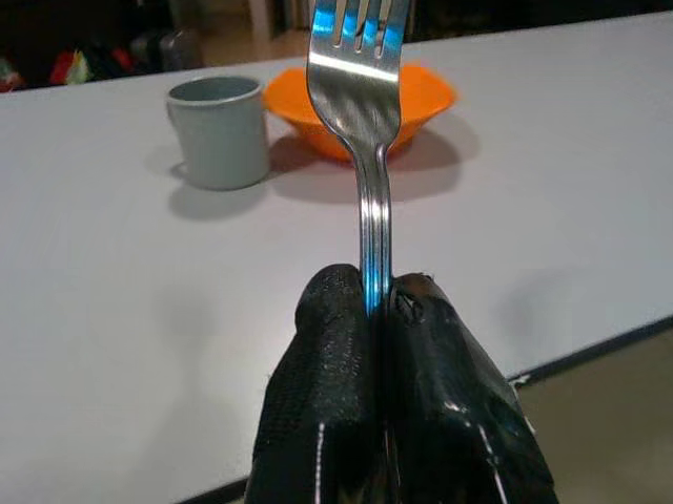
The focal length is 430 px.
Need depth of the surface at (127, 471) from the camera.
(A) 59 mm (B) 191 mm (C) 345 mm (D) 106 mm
B
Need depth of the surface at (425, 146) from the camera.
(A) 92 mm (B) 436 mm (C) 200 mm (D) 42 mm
B
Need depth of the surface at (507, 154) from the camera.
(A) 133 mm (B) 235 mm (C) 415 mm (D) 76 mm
C
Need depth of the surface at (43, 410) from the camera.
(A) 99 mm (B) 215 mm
B
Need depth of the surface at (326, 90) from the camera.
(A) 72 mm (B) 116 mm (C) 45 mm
B
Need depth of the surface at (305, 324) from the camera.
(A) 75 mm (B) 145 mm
A
